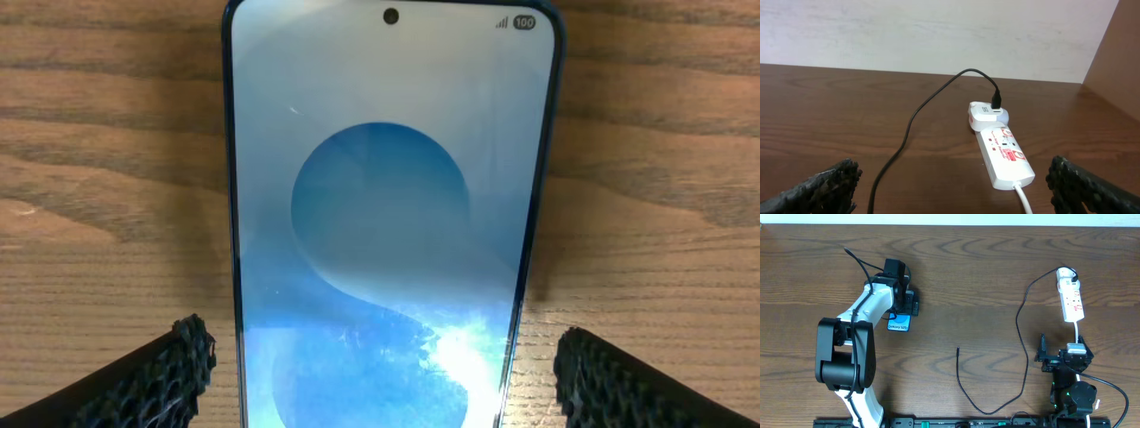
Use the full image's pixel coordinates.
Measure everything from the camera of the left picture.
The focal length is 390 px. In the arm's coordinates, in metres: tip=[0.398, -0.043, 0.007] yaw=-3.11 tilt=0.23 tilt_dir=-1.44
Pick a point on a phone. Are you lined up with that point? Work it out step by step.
Phone: pixel (392, 214)
Spot straight below the gripper: (380, 335)
Error right in the image ≈ 0.003 m
Error up in the image ≈ 0.033 m
Image right, in the arm's axes = (cos(yaw), sin(yaw)) = (cos(-3.11), sin(-3.11)) = (-1.000, -0.032)
Image up, in the arm's axes = (-sin(yaw), cos(yaw)) = (0.032, -1.000)
Move = error right * image right + error up * image up = 0.003 * (-1.000, -0.032) + 0.033 * (0.032, -1.000) = (-0.002, -0.033) m
New position = tip + move = (0.398, -0.043) + (-0.002, -0.033) = (0.396, -0.076) m
Length of the move = sqrt((-0.002)^2 + (-0.033)^2) = 0.033 m
Lined up (within 0.02 m)? 0.033 >= 0.02, so no
